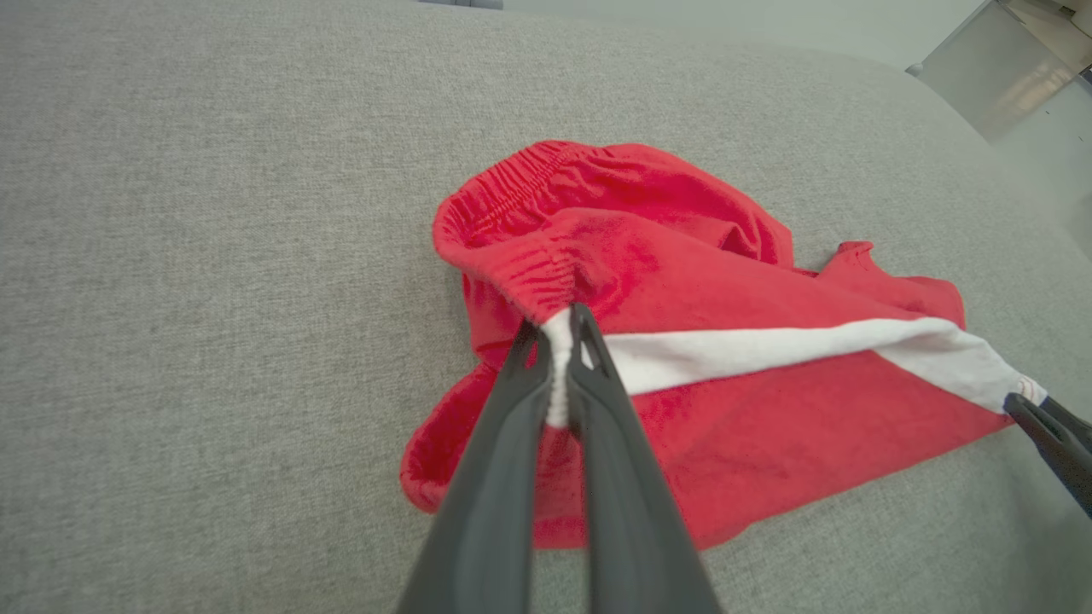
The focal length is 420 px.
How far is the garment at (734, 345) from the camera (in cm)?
16.8
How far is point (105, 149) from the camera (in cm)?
15.4
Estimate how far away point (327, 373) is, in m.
0.136
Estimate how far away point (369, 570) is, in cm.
11.7
